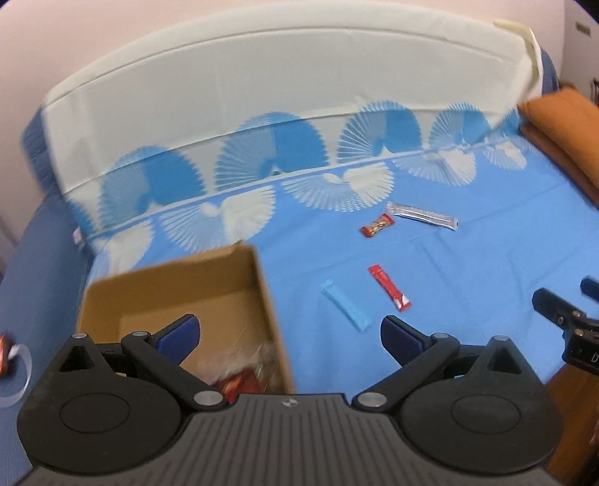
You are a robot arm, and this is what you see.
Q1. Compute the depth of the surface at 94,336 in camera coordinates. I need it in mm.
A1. It's about 325 mm away.

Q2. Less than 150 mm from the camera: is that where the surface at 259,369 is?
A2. No.

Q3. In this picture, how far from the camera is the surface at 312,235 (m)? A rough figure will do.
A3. Roughly 0.53 m from the viewpoint.

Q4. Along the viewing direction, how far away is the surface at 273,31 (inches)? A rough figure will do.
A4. Around 17 in.

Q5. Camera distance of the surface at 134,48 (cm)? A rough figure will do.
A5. It's about 39 cm away.

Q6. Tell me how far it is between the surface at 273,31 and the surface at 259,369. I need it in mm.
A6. roughly 618 mm

